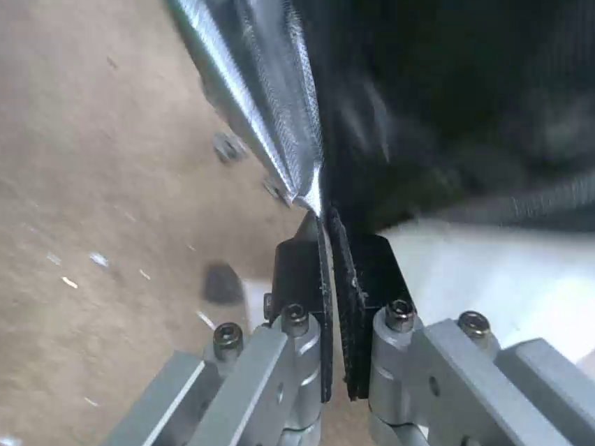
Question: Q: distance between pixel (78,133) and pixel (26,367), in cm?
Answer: roughly 24.3 cm

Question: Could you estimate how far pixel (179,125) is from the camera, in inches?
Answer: roughly 22.7 in

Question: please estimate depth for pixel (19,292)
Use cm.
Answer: roughly 35.7 cm

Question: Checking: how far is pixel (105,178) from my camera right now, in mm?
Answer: roughly 463 mm

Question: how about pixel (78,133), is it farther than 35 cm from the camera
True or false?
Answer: true

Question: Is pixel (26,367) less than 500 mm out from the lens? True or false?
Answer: true

